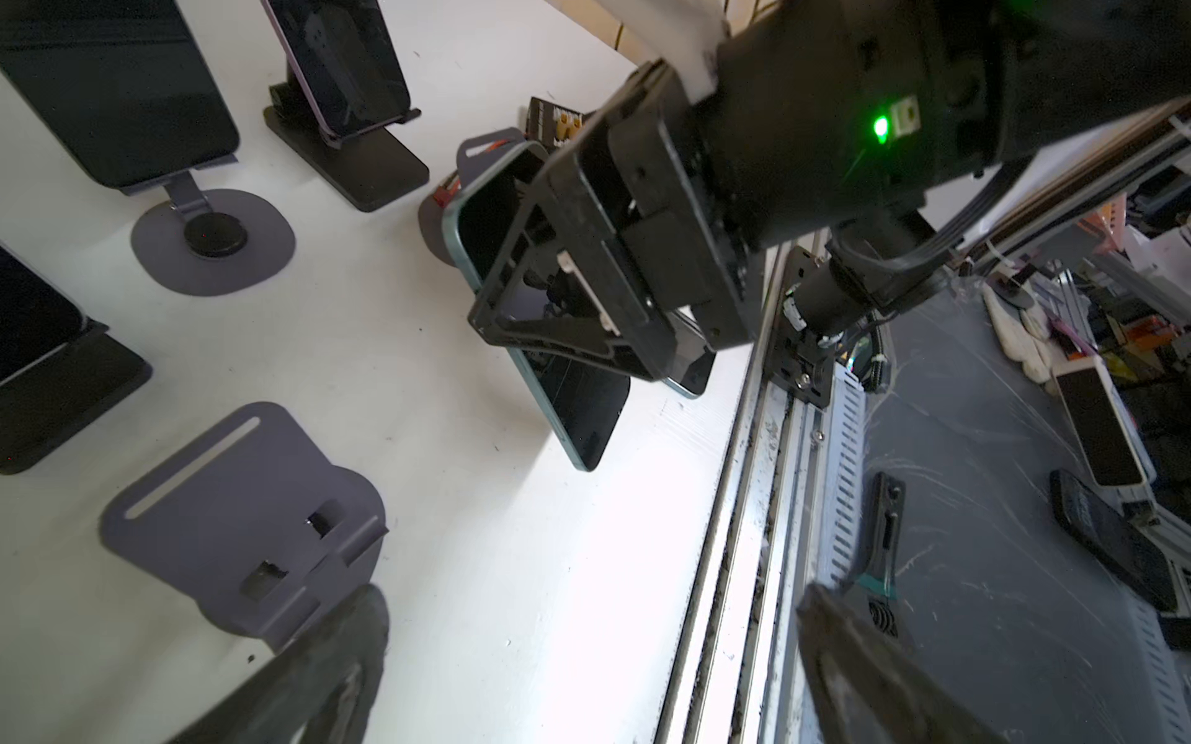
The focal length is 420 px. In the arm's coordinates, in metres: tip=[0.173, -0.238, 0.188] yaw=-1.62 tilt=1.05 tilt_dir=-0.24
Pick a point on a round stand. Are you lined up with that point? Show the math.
Round stand: at (180, 270)
Going straight down, the gripper lands at: (493, 633)
Gap right in the picture ≈ -0.219 m
Gap up in the picture ≈ 0.185 m
Picture right, in the arm's axes = (cos(yaw), sin(yaw)) = (cos(-1.62), sin(-1.62)) = (-0.049, -0.999)
Picture up, in the arm's axes = (-sin(yaw), cos(yaw)) = (0.999, -0.049)
Move = gap right × picture right + gap up × picture up = -0.219 × (-0.049, -0.999) + 0.185 × (0.999, -0.049) = (0.196, 0.210) m
Goal = tip + move = (0.173, -0.238) + (0.196, 0.210) = (0.369, -0.028) m
Length of the move = √(0.196² + 0.210²) = 0.287 m
Lined up (within 0.02 m)? 0.287 ≥ 0.02, so no
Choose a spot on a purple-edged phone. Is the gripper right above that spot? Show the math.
Purple-edged phone: at (332, 35)
Going straight down, the gripper lands at: (493, 633)
Gap right in the picture ≈ -0.151 m
Gap up in the picture ≈ 0.306 m
Picture right, in the arm's axes = (cos(yaw), sin(yaw)) = (cos(-1.62), sin(-1.62)) = (-0.049, -0.999)
Picture up, in the arm's axes = (-sin(yaw), cos(yaw)) = (0.999, -0.049)
Move = gap right × picture right + gap up × picture up = -0.151 × (-0.049, -0.999) + 0.306 × (0.999, -0.049) = (0.313, 0.136) m
Goal = tip + move = (0.173, -0.238) + (0.313, 0.136) = (0.486, -0.102) m
Length of the move = √(0.313² + 0.136²) = 0.341 m
Lined up (within 0.02 m)? 0.341 ≥ 0.02, so no
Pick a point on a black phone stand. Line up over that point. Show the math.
Black phone stand: at (374, 172)
Going straight down, the gripper lands at: (493, 633)
Gap right in the picture ≈ -0.134 m
Gap up in the picture ≈ 0.302 m
Picture right, in the arm's axes = (cos(yaw), sin(yaw)) = (cos(-1.62), sin(-1.62)) = (-0.049, -0.999)
Picture up, in the arm's axes = (-sin(yaw), cos(yaw)) = (0.999, -0.049)
Move = gap right × picture right + gap up × picture up = -0.134 × (-0.049, -0.999) + 0.302 × (0.999, -0.049) = (0.308, 0.119) m
Goal = tip + move = (0.173, -0.238) + (0.308, 0.119) = (0.481, -0.119) m
Length of the move = √(0.308² + 0.119²) = 0.330 m
Lined up before moving (within 0.02 m)? 0.330 ≥ 0.02, so no
